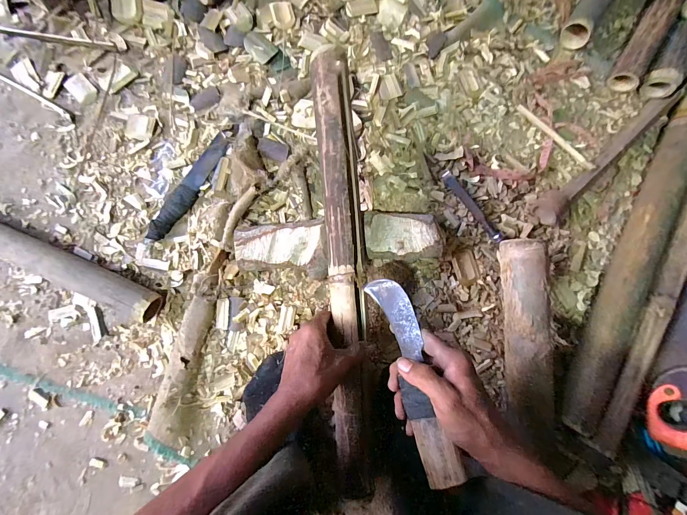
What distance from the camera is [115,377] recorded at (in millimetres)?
493

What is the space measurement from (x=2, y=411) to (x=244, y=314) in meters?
0.39

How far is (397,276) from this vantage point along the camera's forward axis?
543 millimetres

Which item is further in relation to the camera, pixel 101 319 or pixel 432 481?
pixel 101 319

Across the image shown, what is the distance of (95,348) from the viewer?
1.627 feet

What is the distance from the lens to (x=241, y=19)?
0.57 m

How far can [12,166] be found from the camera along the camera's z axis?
53.1cm

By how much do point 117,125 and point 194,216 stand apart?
0.708 feet

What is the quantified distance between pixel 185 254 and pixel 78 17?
0.49 meters

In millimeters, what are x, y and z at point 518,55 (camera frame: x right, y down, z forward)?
(336, -388, 601)

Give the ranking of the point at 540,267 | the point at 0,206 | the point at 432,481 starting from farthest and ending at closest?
the point at 0,206
the point at 540,267
the point at 432,481

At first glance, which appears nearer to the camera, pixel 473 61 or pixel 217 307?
pixel 217 307

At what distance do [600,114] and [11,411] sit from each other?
1.13 meters

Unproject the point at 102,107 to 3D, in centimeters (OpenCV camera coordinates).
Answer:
(-42.3, -26.4, 55.0)

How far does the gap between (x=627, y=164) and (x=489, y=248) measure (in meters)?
0.32

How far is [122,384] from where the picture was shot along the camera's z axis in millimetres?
491

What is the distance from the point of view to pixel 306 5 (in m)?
0.59

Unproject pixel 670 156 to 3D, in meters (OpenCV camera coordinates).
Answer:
(0.573, -0.177, 0.550)

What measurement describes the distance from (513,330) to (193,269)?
51.7 centimetres

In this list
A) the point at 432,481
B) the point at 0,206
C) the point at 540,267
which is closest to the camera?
the point at 432,481

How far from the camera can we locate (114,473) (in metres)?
0.47

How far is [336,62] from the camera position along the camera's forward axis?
0.45m

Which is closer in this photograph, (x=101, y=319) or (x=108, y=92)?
(x=101, y=319)
